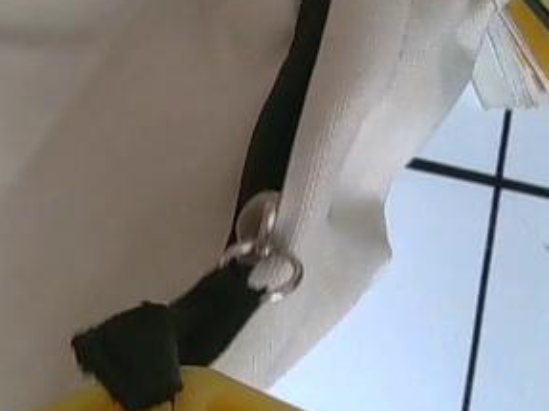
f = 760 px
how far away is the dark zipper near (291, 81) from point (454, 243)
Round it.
5 inches
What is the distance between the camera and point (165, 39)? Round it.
7 inches
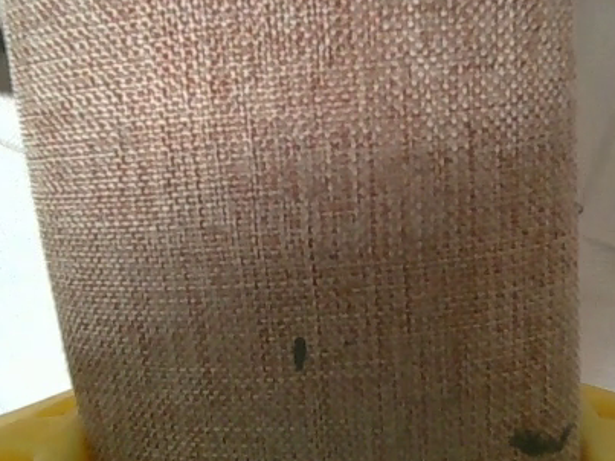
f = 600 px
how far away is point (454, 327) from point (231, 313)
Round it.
1 inch
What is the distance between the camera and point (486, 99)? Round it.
2 inches
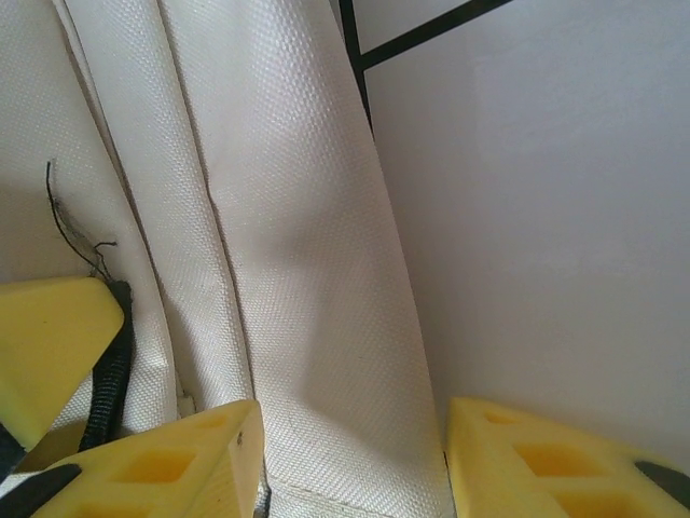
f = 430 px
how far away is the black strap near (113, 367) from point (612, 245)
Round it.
5 inches
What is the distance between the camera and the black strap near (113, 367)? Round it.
5 inches
